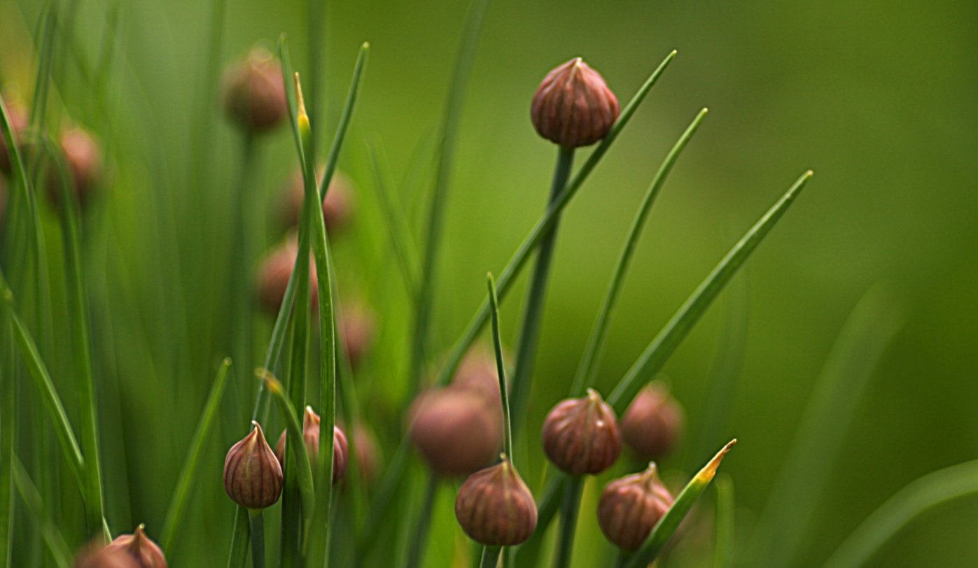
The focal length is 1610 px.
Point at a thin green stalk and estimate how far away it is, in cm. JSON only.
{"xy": [81, 351], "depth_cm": 23.7}
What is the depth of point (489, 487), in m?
0.228
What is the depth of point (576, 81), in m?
0.245
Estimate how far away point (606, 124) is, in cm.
24.8
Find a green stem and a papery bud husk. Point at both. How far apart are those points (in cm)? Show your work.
Green stem: pixel (538, 293), depth ≈ 25.5 cm
Papery bud husk: pixel (456, 430), depth ≈ 25.2 cm
Gap across the image ≈ 2.5 cm
Depth gap = 25.5 - 25.2 = 0.3 cm
Distance = sqrt(gap across the image^2 + depth gap^2) = sqrt(2.5^2 + 0.3^2) = 2.5 cm
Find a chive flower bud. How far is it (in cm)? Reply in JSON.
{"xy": [496, 506], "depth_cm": 22.6}
